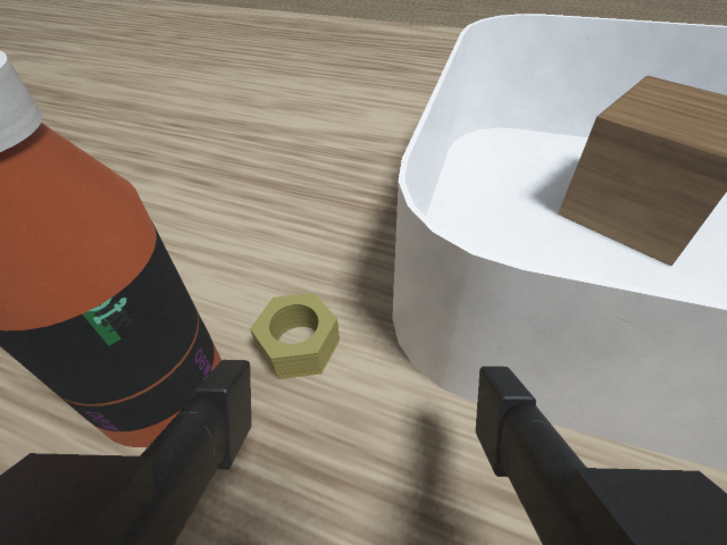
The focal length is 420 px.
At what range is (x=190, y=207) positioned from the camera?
0.264 meters

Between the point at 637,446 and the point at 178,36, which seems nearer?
the point at 637,446

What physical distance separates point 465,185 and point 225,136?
7.34 inches

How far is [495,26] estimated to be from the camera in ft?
0.863

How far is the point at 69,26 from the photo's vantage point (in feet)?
1.703

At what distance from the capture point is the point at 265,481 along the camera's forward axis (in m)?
0.152

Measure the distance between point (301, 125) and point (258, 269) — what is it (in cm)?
15.8

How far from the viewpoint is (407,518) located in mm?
142

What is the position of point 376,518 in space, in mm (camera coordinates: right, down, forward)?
(4, 84, 143)

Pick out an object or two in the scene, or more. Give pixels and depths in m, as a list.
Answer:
- bottle (90, 283): 0.105 m
- nut (291, 318): 0.192 m
- bin (510, 210): 0.249 m
- block (652, 168): 0.195 m

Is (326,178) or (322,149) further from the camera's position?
(322,149)

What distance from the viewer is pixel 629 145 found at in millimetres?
197

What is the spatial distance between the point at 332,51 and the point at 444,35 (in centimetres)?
12.9

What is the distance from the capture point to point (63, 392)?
13.0 cm

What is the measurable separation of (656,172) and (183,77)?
39.7 cm

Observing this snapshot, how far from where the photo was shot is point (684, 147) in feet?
0.597

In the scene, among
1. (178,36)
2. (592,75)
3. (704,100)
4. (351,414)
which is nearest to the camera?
(351,414)

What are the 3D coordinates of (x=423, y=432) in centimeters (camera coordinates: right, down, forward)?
(2.3, 6.2, 16.3)
